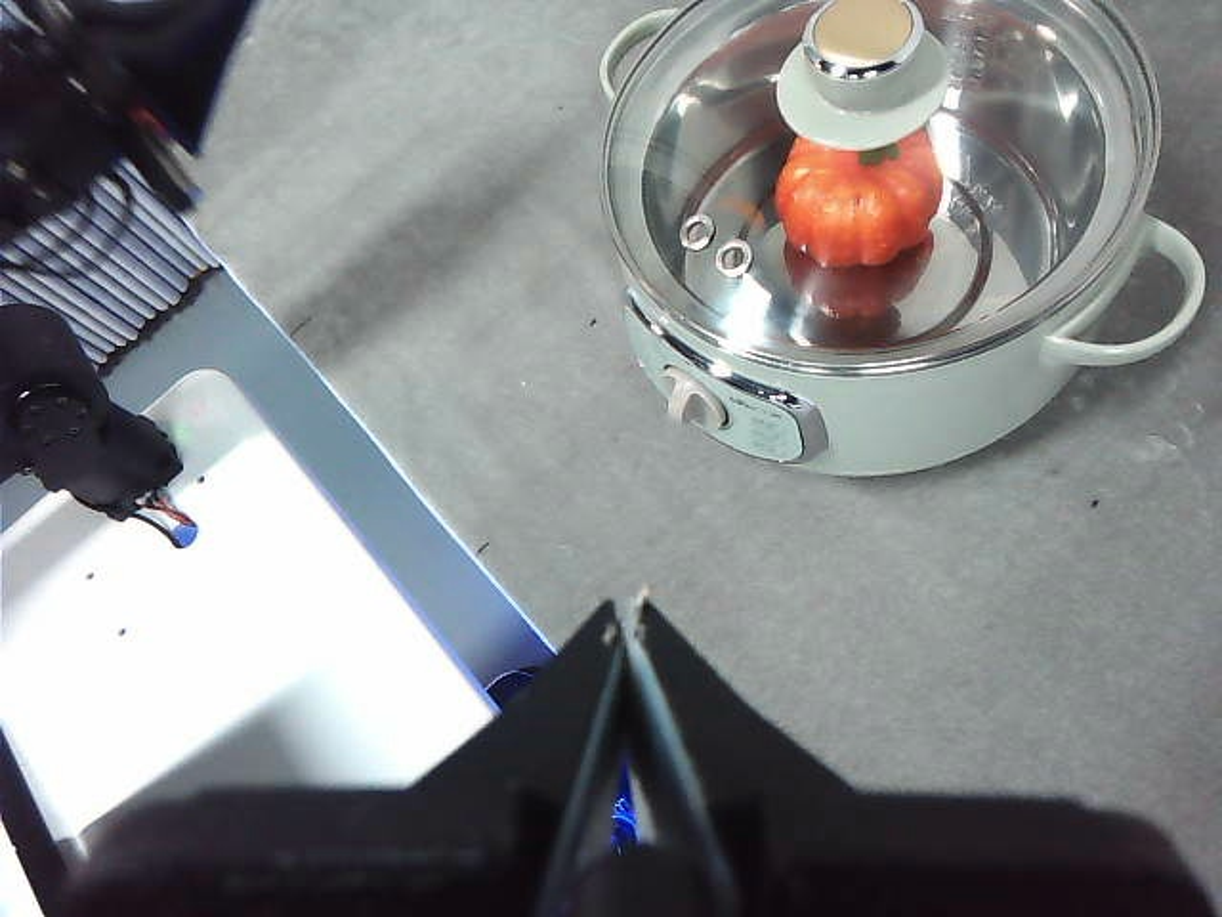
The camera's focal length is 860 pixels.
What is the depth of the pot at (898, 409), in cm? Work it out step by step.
Physical size ~ 24.1 cm
Edge pixels: (611, 238), (1186, 238)
Size in the image = 1186 - 611 = 575 px
Depth = focal length * physical size / size in the image = 860 * 24.1 / 575 = 36.0 cm
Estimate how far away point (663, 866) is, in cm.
6.9
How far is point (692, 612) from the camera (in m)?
0.464
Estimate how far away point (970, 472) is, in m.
0.458
